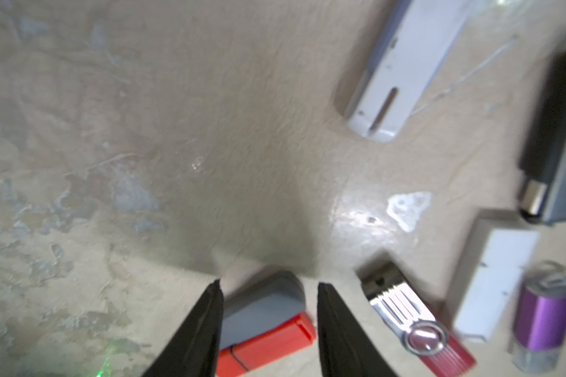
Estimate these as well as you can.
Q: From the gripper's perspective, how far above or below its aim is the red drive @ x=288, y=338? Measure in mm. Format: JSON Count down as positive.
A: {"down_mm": 25}
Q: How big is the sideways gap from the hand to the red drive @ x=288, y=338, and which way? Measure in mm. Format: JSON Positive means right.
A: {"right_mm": 5}
